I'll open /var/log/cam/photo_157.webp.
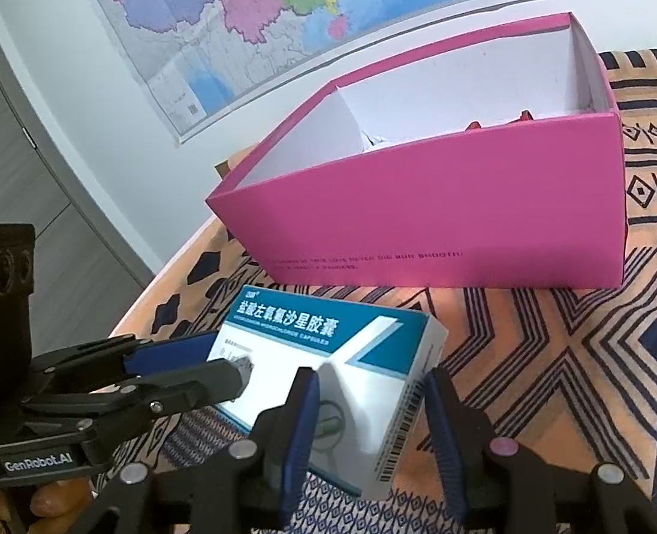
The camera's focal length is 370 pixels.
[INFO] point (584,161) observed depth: 12.1 cm.
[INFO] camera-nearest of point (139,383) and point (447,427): Point (447,427).
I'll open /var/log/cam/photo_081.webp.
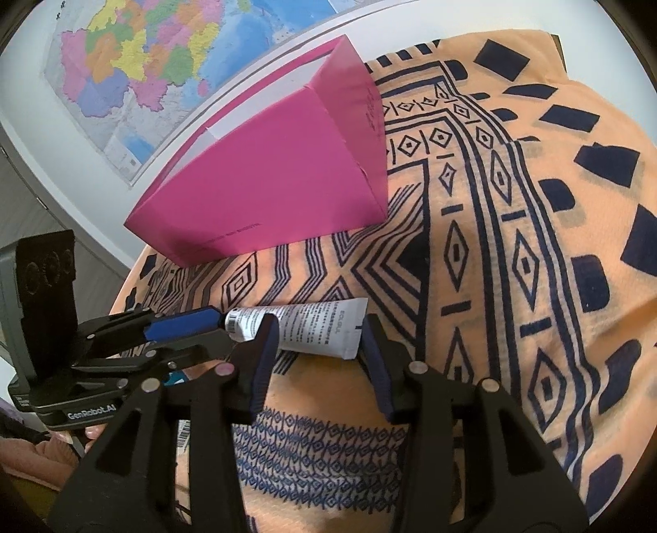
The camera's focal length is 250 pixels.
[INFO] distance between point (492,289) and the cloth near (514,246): 2.9 cm.
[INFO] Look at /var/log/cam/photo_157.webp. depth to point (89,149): 106.6 cm.
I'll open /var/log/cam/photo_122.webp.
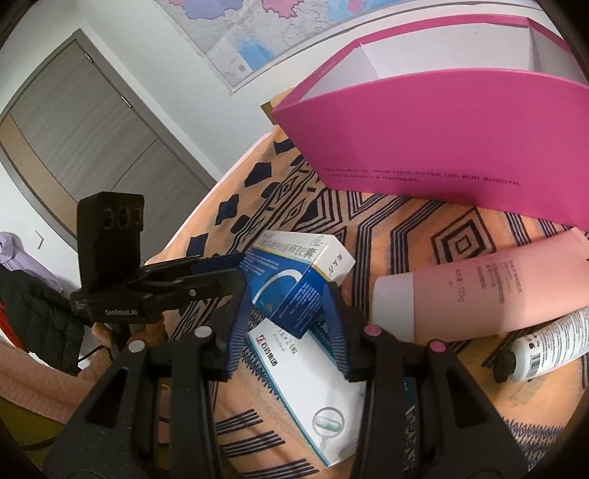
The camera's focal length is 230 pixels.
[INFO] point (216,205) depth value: 40.4 cm.
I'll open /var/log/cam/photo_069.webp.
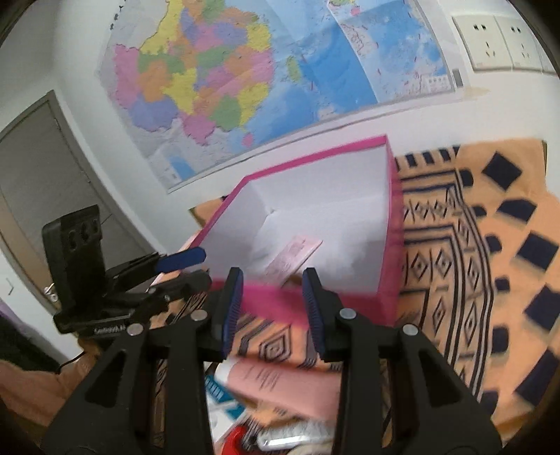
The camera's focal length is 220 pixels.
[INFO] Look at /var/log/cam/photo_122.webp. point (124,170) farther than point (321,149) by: 83.4 cm.
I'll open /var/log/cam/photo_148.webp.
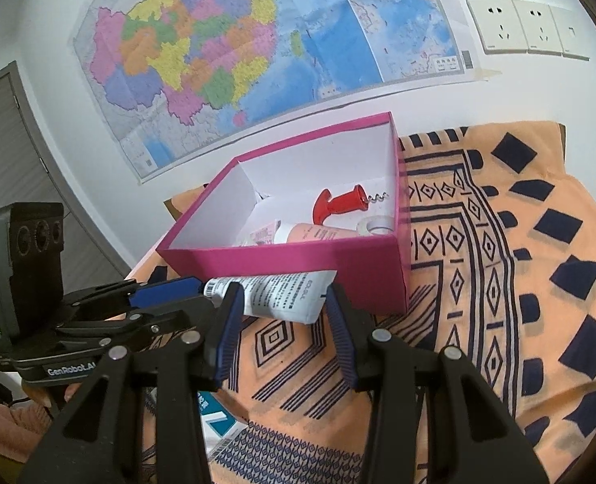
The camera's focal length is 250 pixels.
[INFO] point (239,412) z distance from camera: 19.2 cm.
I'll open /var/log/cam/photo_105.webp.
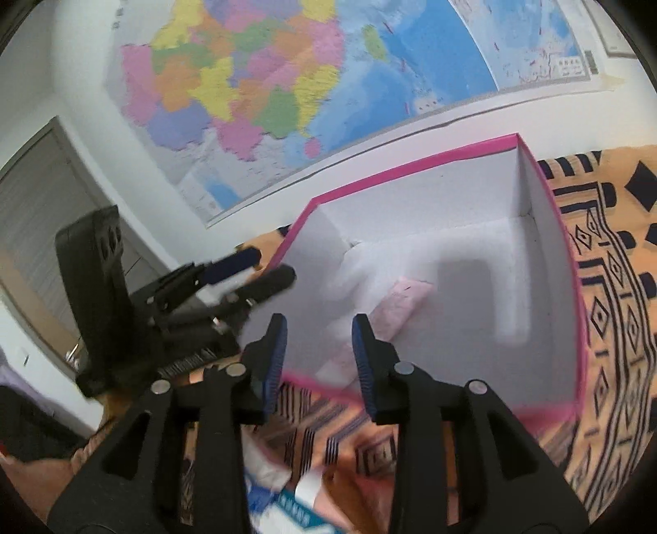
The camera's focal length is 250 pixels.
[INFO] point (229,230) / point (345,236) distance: 41.0 cm.
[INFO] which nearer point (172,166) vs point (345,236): Point (345,236).
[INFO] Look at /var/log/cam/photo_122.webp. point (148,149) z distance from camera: 109.3 cm.
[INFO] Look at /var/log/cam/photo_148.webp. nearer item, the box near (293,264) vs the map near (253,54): The box.
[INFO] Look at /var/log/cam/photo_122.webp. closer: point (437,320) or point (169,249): Point (437,320).
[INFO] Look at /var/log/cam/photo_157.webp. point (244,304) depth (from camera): 18.6 cm.
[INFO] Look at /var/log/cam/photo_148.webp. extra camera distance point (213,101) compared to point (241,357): 17.0 cm.
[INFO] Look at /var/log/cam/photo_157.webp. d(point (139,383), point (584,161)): 20.3 cm.
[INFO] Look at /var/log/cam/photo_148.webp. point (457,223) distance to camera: 25.7 cm.
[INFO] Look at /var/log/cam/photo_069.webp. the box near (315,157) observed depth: 33.8 cm.
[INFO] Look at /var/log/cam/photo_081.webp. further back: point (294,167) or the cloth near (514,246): Point (294,167).
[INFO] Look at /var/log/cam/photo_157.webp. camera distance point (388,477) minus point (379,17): -26.0 cm.
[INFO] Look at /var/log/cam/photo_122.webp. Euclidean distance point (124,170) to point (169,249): 99.7 cm.
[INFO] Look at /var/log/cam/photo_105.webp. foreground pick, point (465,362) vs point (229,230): Point (465,362).
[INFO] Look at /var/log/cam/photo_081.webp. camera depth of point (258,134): 12.6 cm.
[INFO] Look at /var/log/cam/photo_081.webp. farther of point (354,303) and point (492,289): Point (354,303).
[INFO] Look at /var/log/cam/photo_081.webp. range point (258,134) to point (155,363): 13.7 cm.
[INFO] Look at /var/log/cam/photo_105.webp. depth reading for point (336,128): 31.4 cm.
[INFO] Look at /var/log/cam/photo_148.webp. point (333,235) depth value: 29.0 cm.
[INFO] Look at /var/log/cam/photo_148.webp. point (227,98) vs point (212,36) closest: Point (212,36).
